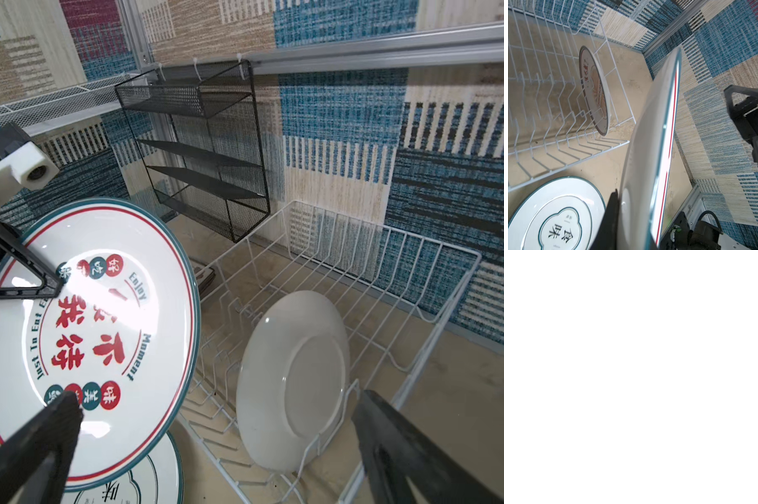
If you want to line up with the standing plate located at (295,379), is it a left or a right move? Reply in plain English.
The standing plate located at (295,379)? right.

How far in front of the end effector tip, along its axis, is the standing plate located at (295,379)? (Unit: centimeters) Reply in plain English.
15 centimeters more.

